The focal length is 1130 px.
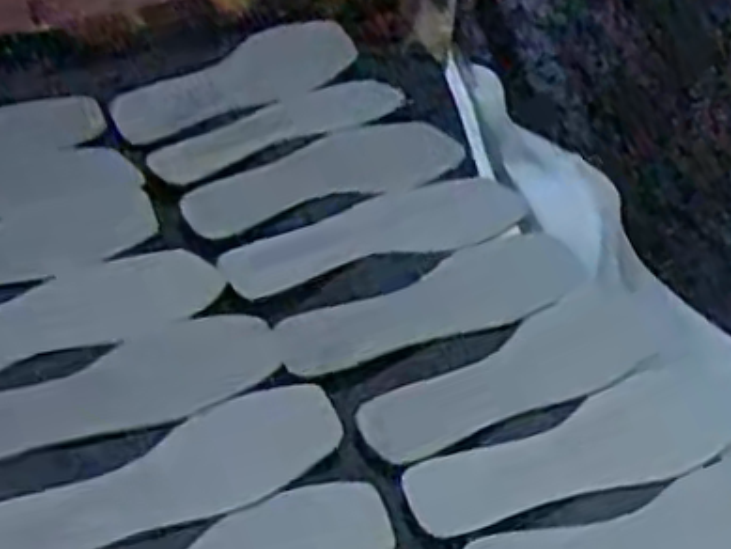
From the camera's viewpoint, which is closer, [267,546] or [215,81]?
[267,546]

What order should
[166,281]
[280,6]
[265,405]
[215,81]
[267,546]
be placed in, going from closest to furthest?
[267,546] → [265,405] → [166,281] → [215,81] → [280,6]

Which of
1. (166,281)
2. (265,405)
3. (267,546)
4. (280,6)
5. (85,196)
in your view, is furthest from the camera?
(280,6)

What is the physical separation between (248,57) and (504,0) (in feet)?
0.870

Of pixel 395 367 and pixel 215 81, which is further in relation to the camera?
pixel 215 81

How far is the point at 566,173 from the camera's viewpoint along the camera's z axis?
112.8cm

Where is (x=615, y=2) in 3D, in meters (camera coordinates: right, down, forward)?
(0.234, -0.254, 1.065)

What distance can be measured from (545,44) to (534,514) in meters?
0.602

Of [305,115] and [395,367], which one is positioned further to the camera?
[305,115]

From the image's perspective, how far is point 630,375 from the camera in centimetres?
76.5

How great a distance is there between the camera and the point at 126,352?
0.781 metres

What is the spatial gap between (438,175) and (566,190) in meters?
0.226

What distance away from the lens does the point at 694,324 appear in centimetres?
83.8

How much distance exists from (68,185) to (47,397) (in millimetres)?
285

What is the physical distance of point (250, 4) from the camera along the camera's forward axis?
4.297 feet

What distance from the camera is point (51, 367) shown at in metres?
0.761

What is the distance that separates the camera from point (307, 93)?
1.036m

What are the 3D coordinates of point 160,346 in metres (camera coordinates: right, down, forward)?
(-0.142, 0.050, 0.780)

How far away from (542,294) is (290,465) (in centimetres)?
24.7

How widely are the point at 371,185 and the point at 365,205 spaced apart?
0.079 ft

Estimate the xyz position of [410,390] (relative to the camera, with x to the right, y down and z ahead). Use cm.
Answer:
(3.0, 7.8, 75.7)

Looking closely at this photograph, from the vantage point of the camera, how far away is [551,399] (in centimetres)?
75.4

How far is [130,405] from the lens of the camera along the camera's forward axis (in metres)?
0.734
